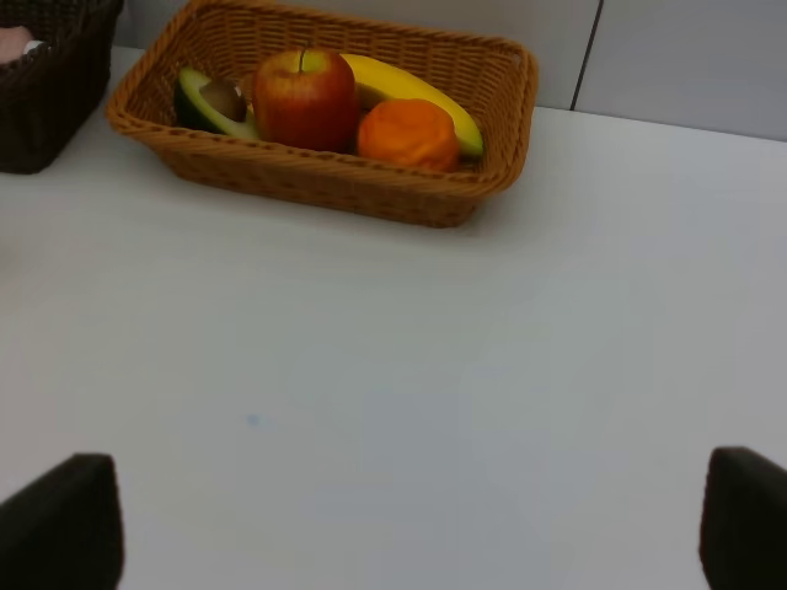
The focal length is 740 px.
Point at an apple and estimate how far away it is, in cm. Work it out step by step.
Position in the image: (304, 97)
Edges: (252, 93), (358, 104)
Apparent size = √((358 − 252)² + (104 − 93)²) = 107 px
Real size ≈ 7.8 cm
Distance from the camera = focal length × real size ÷ apparent size = 740 × 7.8 ÷ 107 = 53.9 cm
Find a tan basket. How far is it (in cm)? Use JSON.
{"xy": [219, 37], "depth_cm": 62.9}
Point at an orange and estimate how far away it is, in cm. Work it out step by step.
Position in the image: (402, 132)
Edges: (361, 124), (457, 139)
Apparent size = √((457 − 361)² + (139 − 124)²) = 97 px
Real size ≈ 7.0 cm
Distance from the camera = focal length × real size ÷ apparent size = 740 × 7.0 ÷ 97 = 53.4 cm
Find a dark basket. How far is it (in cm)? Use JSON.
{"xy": [53, 86], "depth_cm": 53.7}
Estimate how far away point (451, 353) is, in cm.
48.0
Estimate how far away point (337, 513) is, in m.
0.401
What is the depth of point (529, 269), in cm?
53.6
